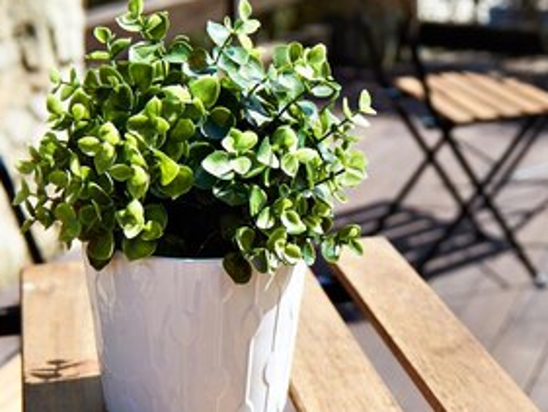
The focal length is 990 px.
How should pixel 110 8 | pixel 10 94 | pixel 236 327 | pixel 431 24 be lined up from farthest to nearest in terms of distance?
pixel 431 24 > pixel 110 8 > pixel 10 94 > pixel 236 327

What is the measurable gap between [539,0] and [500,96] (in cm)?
284

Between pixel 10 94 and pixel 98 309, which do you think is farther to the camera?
pixel 10 94

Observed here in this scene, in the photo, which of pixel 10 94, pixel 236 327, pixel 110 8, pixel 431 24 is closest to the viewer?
pixel 236 327

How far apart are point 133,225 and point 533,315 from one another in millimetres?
1913

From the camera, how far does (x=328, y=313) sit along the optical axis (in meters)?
1.17

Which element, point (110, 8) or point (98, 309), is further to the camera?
point (110, 8)

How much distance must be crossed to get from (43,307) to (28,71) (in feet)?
5.19

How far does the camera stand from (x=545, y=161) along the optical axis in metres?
3.79

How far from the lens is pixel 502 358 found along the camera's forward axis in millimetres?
2321

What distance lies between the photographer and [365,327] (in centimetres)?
241

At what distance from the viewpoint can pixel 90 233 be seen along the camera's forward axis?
851mm

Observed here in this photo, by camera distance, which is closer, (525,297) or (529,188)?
(525,297)

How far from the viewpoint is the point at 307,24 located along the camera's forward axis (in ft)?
17.6

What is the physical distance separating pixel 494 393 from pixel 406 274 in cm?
30

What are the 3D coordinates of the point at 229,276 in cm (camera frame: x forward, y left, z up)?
(85, 4, -6)

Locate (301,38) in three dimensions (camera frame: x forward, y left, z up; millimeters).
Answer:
(4901, -137, 827)

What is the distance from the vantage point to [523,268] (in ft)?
9.29

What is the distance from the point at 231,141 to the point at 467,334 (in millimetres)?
423

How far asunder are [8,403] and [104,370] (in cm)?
72

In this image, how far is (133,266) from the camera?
2.82ft

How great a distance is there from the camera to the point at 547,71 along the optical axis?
17.2ft

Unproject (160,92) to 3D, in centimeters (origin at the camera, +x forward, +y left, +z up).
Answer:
(87, 10, 10)
